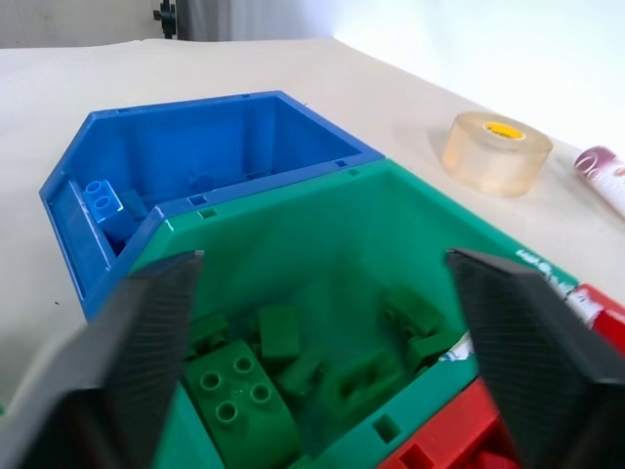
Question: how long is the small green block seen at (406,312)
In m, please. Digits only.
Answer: 0.037

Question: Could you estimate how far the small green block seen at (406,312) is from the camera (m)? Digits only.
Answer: 0.232

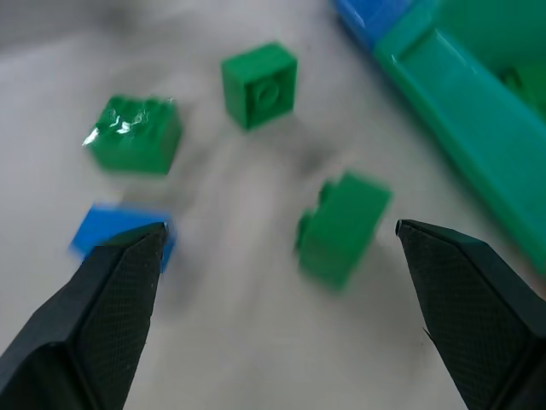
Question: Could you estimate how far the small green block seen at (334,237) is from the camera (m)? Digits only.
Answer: 0.120

